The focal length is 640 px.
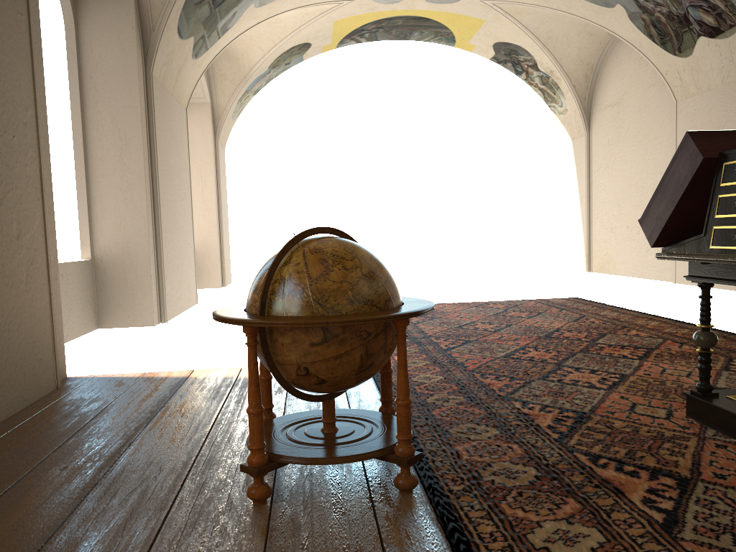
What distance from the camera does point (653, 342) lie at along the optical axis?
7.41 m

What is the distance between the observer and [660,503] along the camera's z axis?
313cm

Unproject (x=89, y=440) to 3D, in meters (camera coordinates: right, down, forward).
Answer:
(-1.97, 1.08, 4.51)

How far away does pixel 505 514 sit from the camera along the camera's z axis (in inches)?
120

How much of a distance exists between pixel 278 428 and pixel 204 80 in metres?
15.3

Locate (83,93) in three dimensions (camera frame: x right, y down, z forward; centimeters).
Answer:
(-452, -310, 1012)

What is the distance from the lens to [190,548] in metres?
2.90

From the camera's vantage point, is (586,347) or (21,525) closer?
(21,525)

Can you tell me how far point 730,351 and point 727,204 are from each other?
3576 millimetres

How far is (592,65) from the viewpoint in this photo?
18382mm

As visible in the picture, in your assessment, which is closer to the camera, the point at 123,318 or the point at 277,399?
the point at 277,399

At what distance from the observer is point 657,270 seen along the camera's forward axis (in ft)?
52.3

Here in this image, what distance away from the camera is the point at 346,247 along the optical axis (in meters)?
3.50

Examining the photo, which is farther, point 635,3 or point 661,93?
point 661,93

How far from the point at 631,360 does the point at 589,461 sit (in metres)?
3.09

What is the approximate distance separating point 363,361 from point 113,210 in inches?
322

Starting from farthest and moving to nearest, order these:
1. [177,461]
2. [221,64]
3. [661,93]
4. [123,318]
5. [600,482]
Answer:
[221,64], [661,93], [123,318], [177,461], [600,482]

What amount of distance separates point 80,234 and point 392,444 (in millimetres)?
8398

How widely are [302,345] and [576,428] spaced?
2143 millimetres

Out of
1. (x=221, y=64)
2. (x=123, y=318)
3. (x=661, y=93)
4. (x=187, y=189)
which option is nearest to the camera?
(x=123, y=318)

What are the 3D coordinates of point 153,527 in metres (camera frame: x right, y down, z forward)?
(-1.05, 1.16, 3.11)

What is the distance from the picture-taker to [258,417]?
331 centimetres

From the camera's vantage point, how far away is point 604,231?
18718 mm
